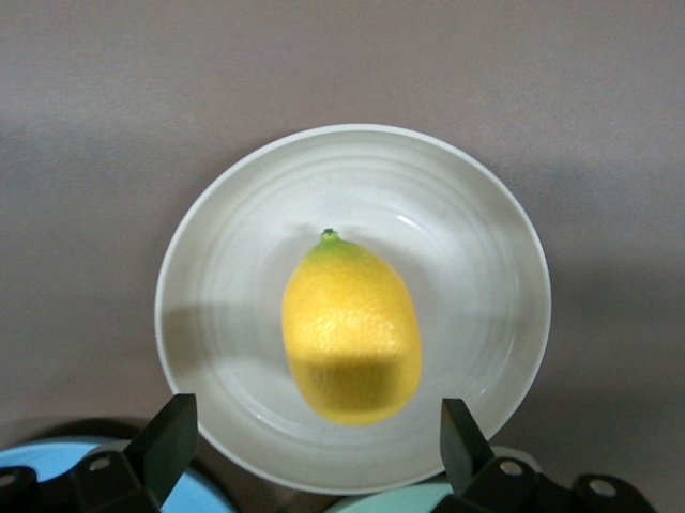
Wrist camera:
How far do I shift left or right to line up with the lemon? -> 13 mm right.
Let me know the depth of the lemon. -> 166 mm.
